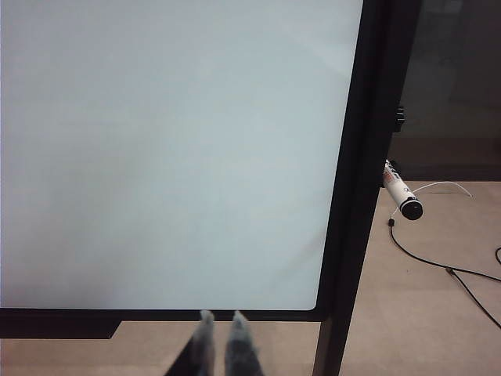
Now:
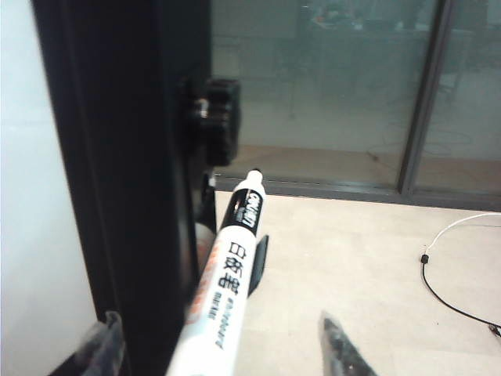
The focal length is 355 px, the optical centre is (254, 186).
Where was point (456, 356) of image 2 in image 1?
[425, 293]
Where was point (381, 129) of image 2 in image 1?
hidden
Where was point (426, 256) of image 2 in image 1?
[392, 220]
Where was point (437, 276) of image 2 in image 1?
[403, 235]
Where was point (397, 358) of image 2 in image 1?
[379, 299]
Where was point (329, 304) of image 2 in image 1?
hidden
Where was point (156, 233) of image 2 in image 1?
[382, 155]
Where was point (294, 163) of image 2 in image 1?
hidden
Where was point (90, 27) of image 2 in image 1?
moved
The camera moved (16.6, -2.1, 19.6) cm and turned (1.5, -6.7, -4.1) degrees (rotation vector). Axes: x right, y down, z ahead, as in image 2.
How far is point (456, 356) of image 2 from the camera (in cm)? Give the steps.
Match in image 1: (425, 293)
Lens distortion: small
Without the rotation = (425, 293) rotated by (-1.5, 6.7, 4.1) degrees = (472, 325)
Disparity in y = 325 - 356 = -31 px
Pixels from centre = 325 - 186 = 139 px
Depth = (focal length * move down - pixels from centre * move ahead) / disparity = (355 * (-2.1) - 139 * 19.6) / (-31) = (-745.5 - 2724.4) / (-31) = -3469.9 / (-31) = 111.9 cm
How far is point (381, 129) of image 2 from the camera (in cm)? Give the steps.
Match in image 1: hidden, so can't triangulate
Depth by eye ≈ 182.9 cm
